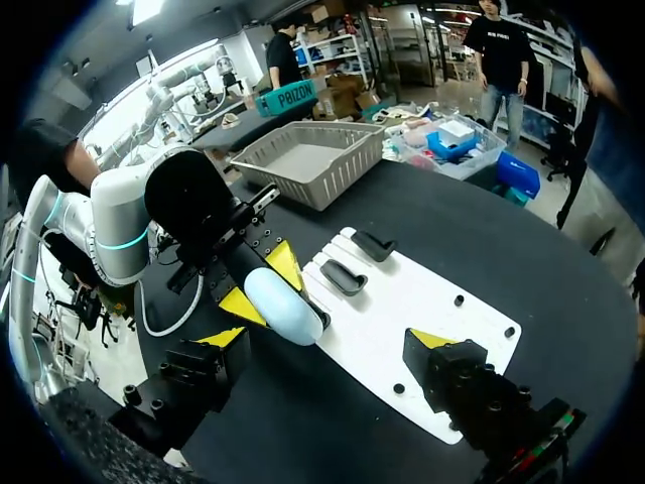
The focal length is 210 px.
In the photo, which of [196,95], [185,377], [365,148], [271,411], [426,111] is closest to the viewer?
[185,377]

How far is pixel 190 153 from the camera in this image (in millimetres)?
126

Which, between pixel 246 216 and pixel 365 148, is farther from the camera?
pixel 365 148

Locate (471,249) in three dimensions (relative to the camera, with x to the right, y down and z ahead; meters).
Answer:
(0.209, -0.005, 0.257)

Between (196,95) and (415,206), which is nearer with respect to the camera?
(415,206)

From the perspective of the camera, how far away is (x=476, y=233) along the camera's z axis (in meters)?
0.270

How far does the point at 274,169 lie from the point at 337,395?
554 mm

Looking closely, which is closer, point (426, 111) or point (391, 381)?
point (391, 381)

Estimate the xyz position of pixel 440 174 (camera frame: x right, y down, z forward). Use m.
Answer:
(0.233, -0.160, 0.369)

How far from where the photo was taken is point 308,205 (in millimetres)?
393

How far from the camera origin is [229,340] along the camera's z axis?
8.2cm

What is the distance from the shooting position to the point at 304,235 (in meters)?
0.358

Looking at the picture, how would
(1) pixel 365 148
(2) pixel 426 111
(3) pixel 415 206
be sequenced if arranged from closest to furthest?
(3) pixel 415 206 < (1) pixel 365 148 < (2) pixel 426 111

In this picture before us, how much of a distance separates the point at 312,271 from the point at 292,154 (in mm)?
438

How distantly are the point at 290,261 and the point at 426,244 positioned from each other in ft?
0.724

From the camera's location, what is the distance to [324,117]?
2349mm

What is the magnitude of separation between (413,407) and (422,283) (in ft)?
0.485

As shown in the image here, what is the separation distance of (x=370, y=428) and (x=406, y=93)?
15.351 ft

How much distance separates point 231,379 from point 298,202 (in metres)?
0.383

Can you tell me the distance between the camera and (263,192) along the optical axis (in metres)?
0.182

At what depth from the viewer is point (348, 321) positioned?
0.242m

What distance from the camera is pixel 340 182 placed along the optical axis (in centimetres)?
38.3

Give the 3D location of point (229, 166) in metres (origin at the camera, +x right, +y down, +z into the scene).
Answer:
(-1.354, -1.196, 2.554)
